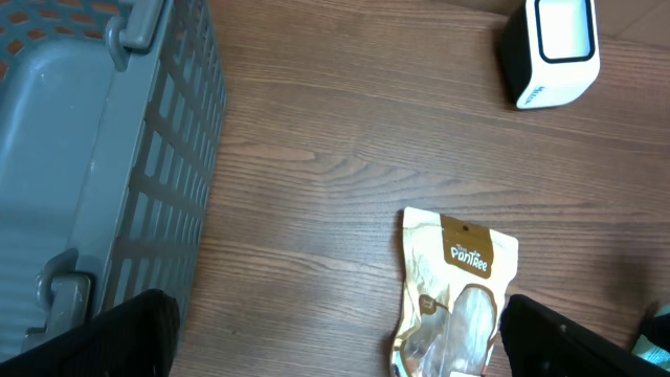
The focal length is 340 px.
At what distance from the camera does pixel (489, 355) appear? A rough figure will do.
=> 39 cm
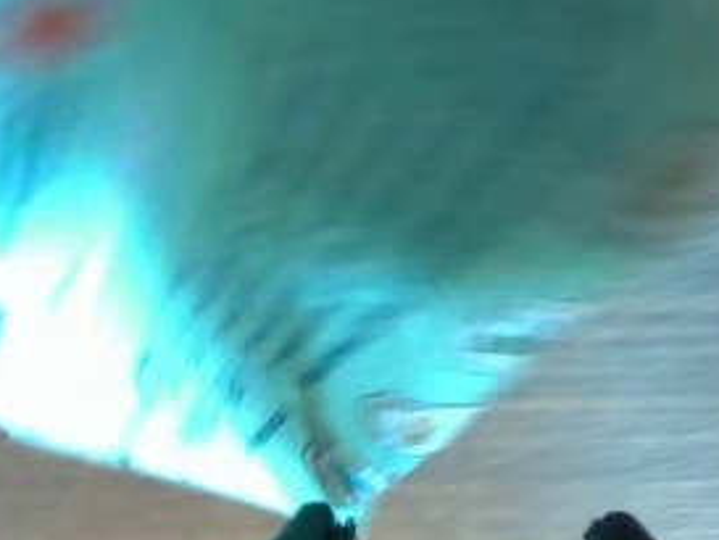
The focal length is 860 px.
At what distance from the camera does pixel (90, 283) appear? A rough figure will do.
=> 12 cm
